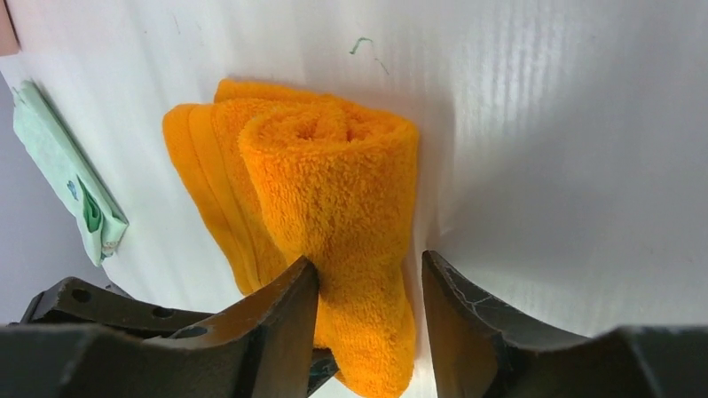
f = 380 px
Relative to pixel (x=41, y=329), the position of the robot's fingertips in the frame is higher.
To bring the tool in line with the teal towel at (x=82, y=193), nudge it left.
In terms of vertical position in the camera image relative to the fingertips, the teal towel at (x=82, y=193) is further up.
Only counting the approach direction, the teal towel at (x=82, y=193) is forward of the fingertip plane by 19.5 cm.
